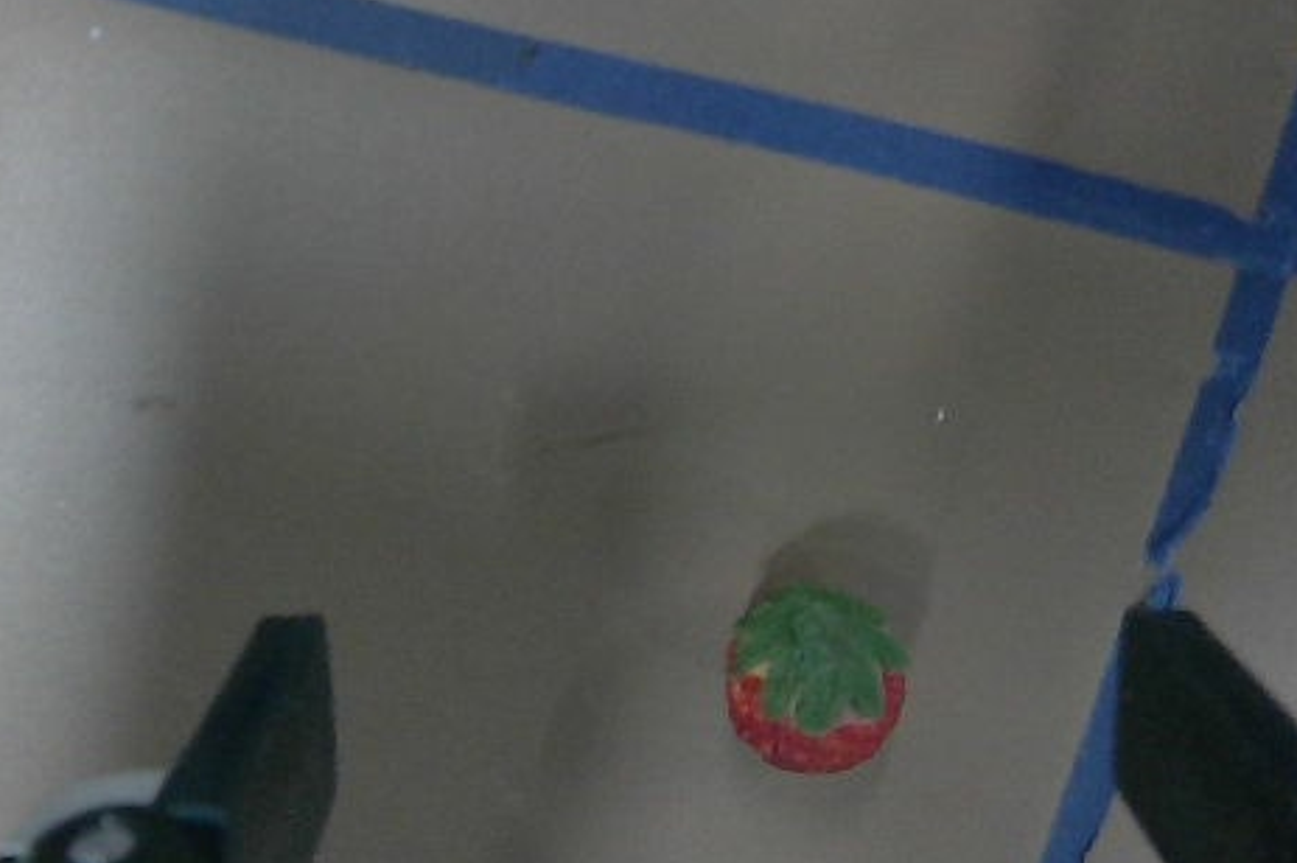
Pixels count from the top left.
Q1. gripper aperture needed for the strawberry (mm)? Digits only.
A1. 30

